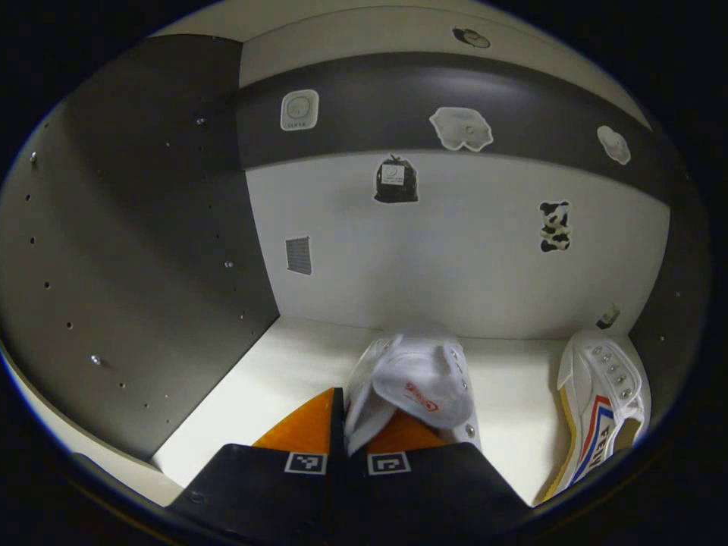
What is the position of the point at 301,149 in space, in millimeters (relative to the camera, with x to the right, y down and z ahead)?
(-54, -127, 189)

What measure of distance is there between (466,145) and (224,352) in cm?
30.5

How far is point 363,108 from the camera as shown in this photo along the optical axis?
0.156 meters

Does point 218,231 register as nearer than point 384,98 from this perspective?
No

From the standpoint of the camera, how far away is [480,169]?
0.528ft

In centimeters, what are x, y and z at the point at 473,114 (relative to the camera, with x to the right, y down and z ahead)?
(8.9, -13.9, 13.6)

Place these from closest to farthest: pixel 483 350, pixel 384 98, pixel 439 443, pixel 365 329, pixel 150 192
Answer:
1. pixel 439 443
2. pixel 150 192
3. pixel 384 98
4. pixel 483 350
5. pixel 365 329

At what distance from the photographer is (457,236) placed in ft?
0.643

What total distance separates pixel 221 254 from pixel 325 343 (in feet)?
0.501

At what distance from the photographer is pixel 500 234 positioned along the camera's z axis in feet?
0.601

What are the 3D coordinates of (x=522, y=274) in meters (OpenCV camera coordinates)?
(0.150, 0.002, 0.193)

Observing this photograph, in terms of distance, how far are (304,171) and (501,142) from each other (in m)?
0.174

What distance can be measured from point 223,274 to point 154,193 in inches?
4.38

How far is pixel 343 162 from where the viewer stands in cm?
18.8

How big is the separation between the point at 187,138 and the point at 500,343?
0.380m

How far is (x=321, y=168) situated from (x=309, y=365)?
0.215 m

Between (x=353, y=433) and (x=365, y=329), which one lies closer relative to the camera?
(x=353, y=433)

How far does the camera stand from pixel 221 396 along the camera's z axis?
6.93 inches

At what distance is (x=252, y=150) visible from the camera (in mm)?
197

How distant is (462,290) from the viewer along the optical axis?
0.725ft

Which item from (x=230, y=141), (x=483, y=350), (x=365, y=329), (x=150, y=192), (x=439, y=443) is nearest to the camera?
(x=439, y=443)

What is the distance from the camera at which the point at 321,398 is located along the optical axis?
123 millimetres

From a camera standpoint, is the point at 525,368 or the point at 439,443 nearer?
the point at 439,443
